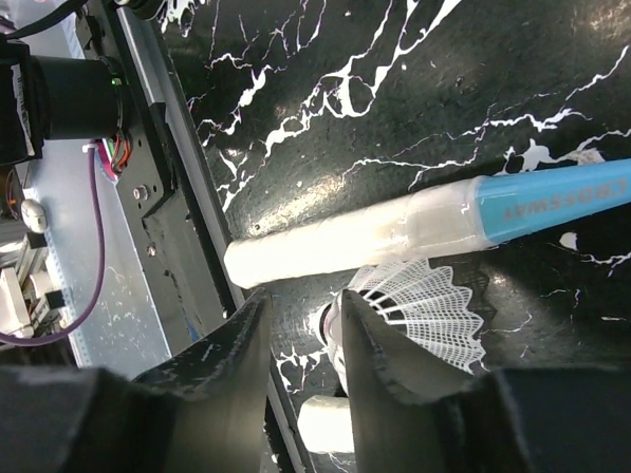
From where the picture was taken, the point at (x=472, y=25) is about 6 inches away.
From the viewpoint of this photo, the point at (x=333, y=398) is 9 inches away.
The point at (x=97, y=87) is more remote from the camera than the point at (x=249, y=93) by 3 inches.
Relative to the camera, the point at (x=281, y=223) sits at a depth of 10 inches.
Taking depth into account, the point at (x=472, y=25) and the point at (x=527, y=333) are 5 inches apart.
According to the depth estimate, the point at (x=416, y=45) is 7 inches from the camera.
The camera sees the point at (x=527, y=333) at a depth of 6 inches.
